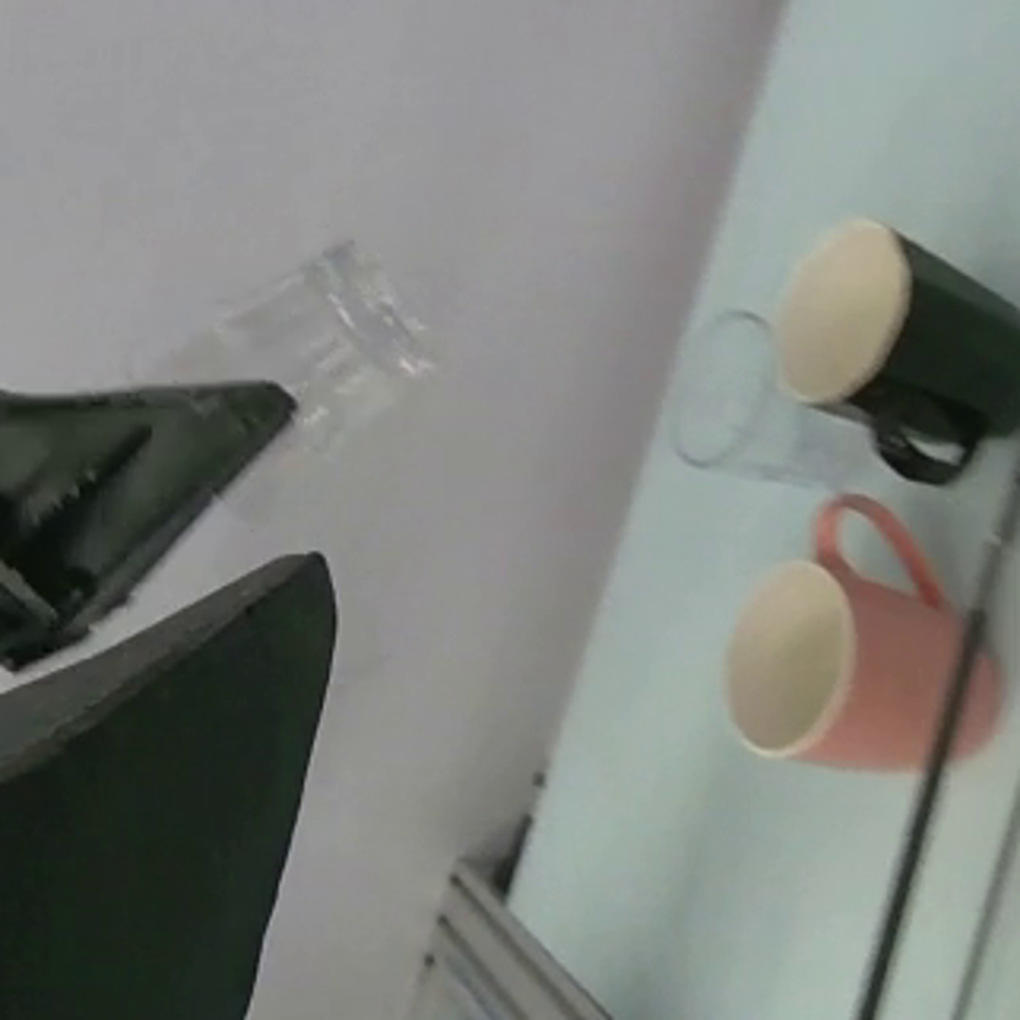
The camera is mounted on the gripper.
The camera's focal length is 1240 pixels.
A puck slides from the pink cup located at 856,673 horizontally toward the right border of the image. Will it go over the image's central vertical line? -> no
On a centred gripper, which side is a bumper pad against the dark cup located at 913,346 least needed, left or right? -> left
